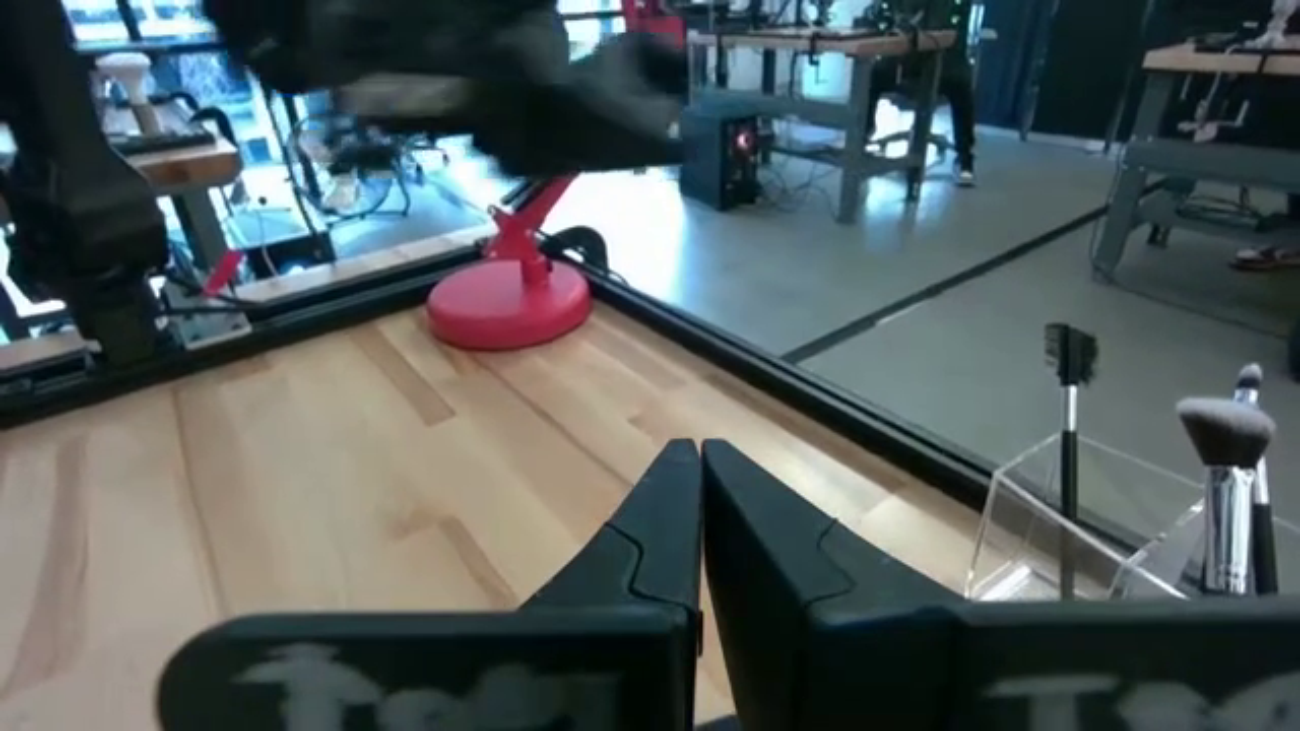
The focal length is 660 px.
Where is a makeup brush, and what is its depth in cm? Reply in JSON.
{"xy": [1229, 427], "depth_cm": 24.6}
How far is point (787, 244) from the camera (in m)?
3.069
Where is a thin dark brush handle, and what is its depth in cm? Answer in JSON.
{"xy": [1262, 510], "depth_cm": 24.3}
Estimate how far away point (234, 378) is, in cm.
52.9
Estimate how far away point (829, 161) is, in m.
3.424
